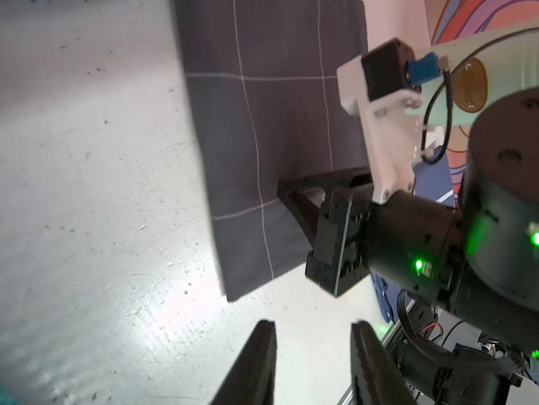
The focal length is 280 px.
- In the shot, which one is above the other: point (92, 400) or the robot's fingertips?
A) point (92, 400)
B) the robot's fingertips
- B) the robot's fingertips
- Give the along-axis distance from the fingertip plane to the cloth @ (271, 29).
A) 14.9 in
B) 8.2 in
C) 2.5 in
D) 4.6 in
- B) 8.2 in
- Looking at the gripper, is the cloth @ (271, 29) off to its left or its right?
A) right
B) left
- B) left
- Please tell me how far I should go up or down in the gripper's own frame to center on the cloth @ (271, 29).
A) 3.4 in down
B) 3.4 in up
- B) 3.4 in up
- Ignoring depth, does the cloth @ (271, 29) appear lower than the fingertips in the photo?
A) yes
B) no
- B) no
